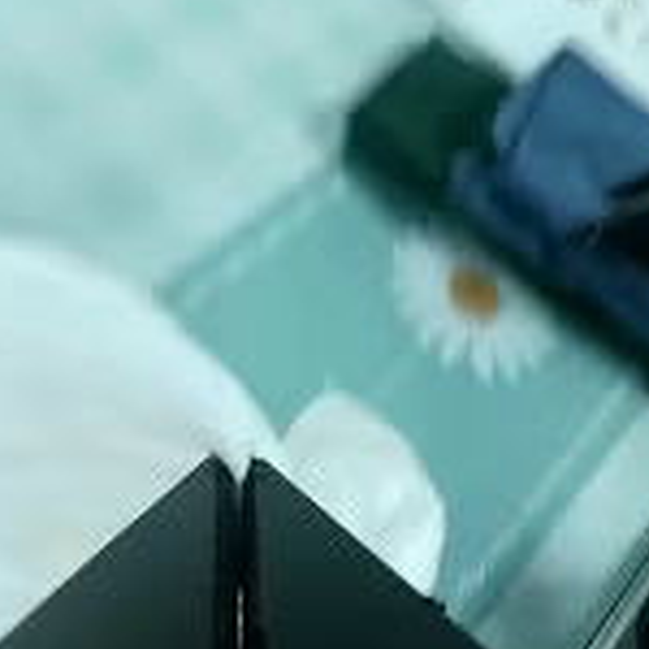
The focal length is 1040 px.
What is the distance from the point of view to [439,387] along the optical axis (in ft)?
1.994

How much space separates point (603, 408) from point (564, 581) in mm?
120

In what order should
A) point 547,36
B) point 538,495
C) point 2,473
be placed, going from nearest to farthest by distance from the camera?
point 2,473
point 538,495
point 547,36

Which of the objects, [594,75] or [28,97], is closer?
[28,97]

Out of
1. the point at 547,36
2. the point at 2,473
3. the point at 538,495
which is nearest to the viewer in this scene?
the point at 2,473

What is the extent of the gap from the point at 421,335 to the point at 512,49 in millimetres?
257

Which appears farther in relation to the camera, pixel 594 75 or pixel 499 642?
pixel 594 75

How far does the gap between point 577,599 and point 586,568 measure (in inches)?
0.75

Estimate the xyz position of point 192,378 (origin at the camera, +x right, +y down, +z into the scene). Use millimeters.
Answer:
(-69, 28, 541)

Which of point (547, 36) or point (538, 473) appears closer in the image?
point (538, 473)

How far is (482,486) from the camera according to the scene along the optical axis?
0.590 meters

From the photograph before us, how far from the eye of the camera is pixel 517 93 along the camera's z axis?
69.5 centimetres

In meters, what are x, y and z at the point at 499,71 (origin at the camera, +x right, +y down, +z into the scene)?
(0.120, -0.174, 0.724)

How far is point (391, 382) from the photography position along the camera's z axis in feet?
1.950

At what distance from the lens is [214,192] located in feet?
1.958

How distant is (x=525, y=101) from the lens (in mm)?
693

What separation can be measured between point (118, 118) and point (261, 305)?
0.136m

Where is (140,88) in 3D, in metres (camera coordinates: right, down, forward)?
(-0.108, -0.138, 0.605)

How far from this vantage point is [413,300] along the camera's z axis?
0.627 meters

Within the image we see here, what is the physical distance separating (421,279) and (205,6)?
0.220 m

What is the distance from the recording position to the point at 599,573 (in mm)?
599

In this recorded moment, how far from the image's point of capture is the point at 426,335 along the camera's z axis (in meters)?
0.619

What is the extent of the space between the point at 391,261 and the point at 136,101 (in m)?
0.178
